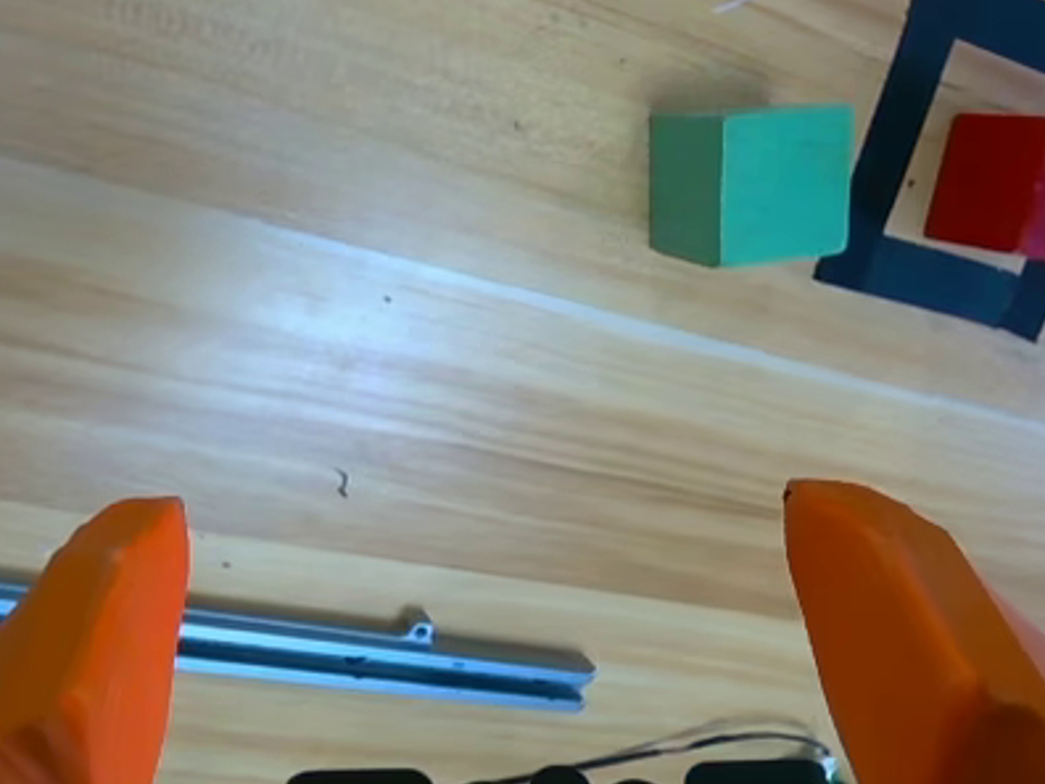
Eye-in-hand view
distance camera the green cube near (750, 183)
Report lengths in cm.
28 centimetres
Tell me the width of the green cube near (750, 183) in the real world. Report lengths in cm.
5 centimetres
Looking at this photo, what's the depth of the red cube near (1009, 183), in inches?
12 inches
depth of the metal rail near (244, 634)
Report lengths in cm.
31 centimetres
